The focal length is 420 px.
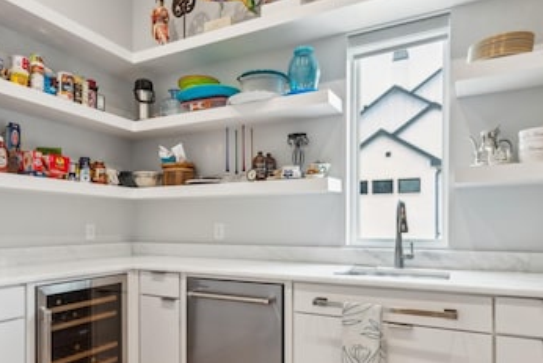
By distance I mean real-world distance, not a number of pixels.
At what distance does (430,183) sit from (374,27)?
3.14 feet

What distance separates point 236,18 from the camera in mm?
3030

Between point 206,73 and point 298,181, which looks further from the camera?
point 206,73

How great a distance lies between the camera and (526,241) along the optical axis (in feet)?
7.00

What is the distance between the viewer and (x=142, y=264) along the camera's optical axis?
7.86ft

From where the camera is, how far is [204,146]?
9.95 feet

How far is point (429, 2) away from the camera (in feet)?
7.51

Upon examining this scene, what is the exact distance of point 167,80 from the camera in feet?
10.6

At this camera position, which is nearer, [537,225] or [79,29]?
[537,225]

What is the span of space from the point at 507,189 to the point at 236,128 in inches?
65.3

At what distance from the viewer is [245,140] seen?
9.46ft

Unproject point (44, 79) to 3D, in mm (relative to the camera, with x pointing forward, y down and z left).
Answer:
(2384, -577, 1311)

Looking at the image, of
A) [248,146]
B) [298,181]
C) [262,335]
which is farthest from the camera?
[248,146]

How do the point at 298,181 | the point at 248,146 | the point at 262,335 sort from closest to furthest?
the point at 262,335 < the point at 298,181 < the point at 248,146

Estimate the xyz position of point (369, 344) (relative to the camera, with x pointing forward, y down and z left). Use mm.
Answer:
(1761, 709, -418)

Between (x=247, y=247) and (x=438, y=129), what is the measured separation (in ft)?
4.49

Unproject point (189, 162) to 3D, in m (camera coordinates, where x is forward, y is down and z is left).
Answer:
(2.93, -0.12, 0.59)

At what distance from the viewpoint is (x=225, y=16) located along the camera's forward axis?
3.07 metres

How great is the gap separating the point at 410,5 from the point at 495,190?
3.43 ft

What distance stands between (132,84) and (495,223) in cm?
272

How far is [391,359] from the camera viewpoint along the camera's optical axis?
1.76 meters

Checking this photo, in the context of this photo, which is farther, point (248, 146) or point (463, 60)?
point (248, 146)

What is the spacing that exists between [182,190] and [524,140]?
1897 millimetres
